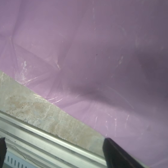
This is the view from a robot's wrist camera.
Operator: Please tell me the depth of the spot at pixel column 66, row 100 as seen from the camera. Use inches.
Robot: I'd say 7.5 in.
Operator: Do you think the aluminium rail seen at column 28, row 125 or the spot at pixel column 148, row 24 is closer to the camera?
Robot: the spot at pixel column 148, row 24
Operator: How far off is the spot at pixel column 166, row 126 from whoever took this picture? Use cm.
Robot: Its depth is about 18.9 cm.
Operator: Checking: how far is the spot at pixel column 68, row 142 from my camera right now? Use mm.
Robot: I'd say 203 mm.
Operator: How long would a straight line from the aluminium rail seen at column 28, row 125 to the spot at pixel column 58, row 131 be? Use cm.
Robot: About 7.5 cm, straight-line.
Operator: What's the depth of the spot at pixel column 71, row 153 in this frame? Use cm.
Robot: That's 20.6 cm.
